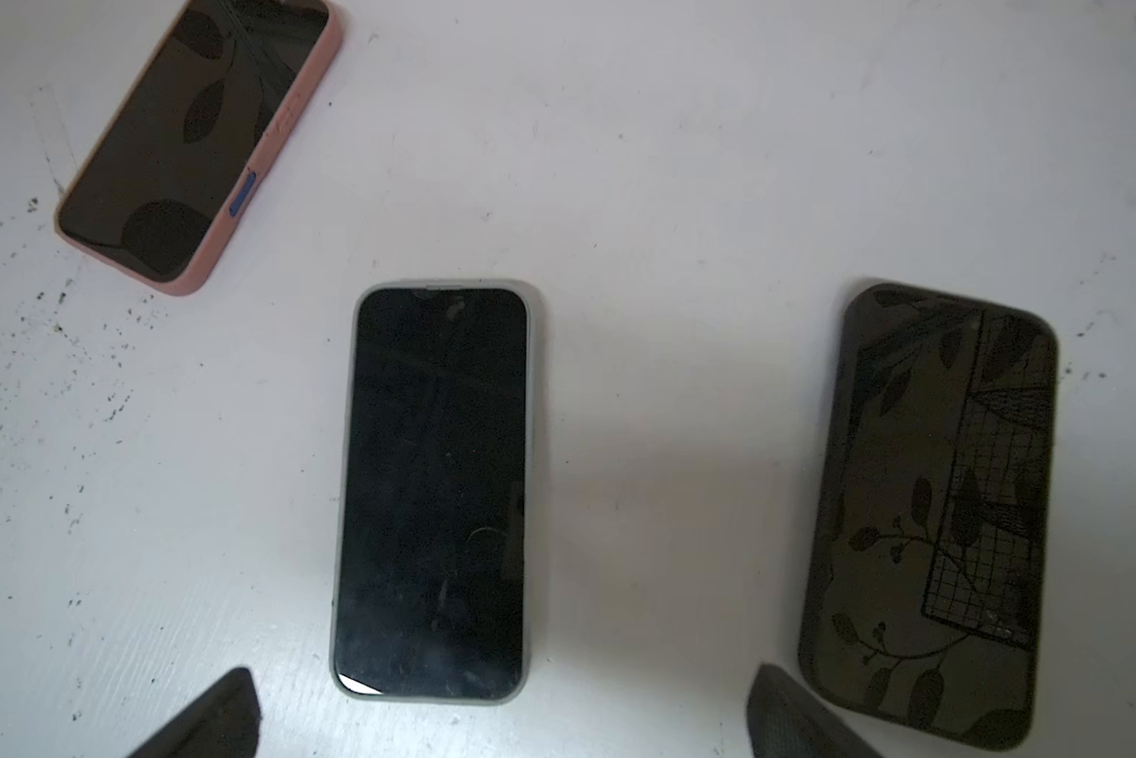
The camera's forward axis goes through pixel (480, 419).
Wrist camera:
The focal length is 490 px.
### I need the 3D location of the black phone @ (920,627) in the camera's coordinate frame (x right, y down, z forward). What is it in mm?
(149, 70, 176)

